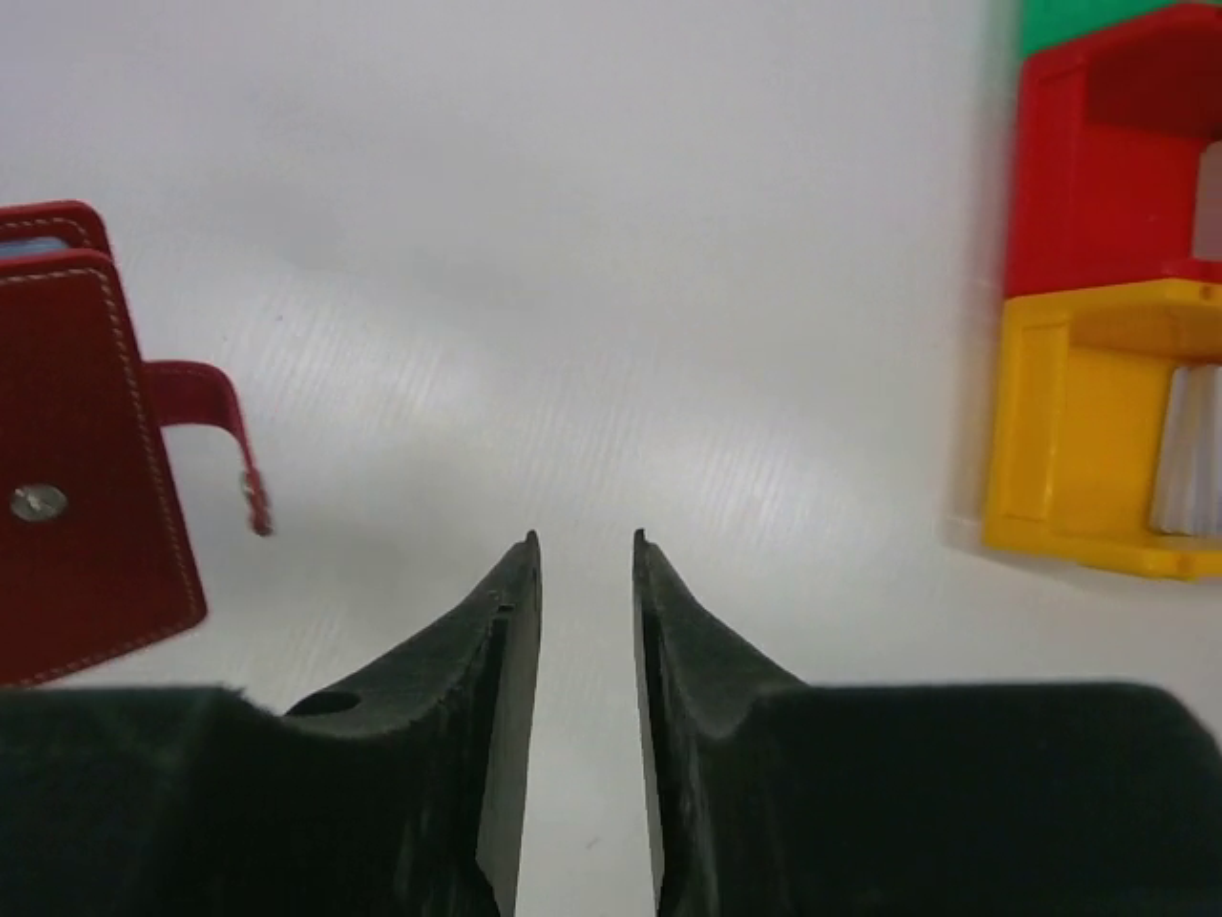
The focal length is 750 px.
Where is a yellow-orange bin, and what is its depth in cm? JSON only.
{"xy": [1089, 354], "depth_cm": 38.1}
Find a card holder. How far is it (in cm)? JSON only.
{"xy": [100, 577], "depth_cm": 17.3}
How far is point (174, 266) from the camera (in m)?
0.36
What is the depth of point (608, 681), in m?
0.36
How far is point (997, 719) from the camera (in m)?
0.03
